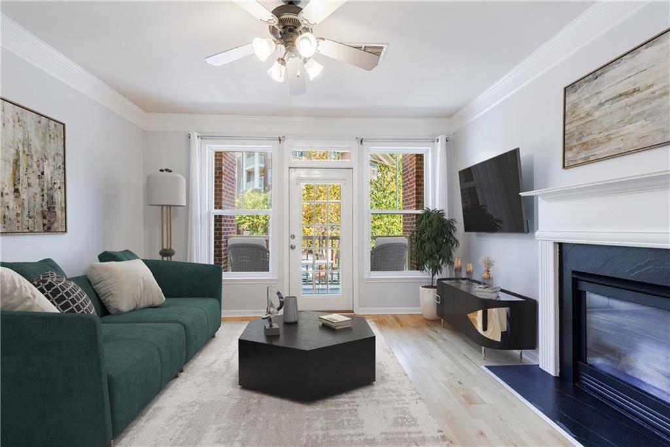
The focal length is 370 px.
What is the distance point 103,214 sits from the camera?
12.4 feet

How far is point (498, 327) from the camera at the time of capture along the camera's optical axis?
302 cm

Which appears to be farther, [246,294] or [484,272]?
[246,294]

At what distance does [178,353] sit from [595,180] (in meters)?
3.03

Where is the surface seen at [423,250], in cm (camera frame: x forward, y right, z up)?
(442, 104, -32)

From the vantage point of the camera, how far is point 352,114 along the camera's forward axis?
464 cm

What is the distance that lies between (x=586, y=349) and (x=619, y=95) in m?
1.64

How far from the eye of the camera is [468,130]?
4.39 meters

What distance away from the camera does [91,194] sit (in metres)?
3.56

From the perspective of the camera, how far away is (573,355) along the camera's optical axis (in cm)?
258

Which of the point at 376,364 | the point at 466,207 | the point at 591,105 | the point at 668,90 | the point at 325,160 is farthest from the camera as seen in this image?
the point at 325,160

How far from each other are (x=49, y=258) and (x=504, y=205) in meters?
3.76

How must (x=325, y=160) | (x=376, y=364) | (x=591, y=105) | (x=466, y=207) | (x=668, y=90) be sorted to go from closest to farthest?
(x=668, y=90), (x=591, y=105), (x=376, y=364), (x=466, y=207), (x=325, y=160)

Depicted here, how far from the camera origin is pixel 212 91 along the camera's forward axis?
151 inches

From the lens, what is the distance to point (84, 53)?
3.01 m

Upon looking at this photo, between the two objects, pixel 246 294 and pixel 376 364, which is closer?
pixel 376 364

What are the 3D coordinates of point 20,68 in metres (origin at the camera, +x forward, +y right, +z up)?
(2.70, -2.27, 1.12)

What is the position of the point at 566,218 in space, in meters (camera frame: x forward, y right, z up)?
(2.60, 1.61, 0.04)

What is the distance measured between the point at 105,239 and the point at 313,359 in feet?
9.01

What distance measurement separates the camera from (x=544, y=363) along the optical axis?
111 inches

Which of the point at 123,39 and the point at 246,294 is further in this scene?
the point at 246,294

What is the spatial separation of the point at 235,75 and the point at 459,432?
3.26m

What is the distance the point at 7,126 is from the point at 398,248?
4.05 meters
